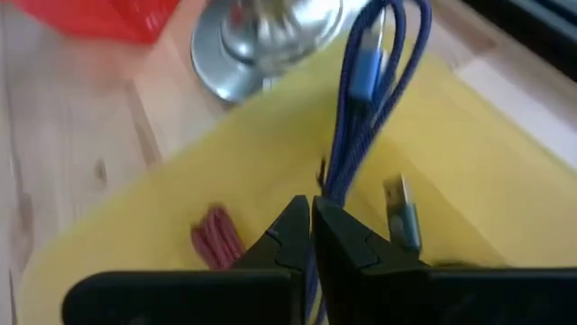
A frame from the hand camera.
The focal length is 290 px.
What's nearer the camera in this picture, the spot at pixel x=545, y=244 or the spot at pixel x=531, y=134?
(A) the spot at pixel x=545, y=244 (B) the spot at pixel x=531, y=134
A
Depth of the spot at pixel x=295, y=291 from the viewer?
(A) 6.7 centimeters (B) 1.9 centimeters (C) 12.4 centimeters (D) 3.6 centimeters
D
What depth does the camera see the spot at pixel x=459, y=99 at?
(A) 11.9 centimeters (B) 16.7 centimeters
B
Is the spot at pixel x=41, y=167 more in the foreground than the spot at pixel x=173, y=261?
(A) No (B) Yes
A
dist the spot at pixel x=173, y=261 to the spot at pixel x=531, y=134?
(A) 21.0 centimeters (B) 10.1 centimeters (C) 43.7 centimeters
A
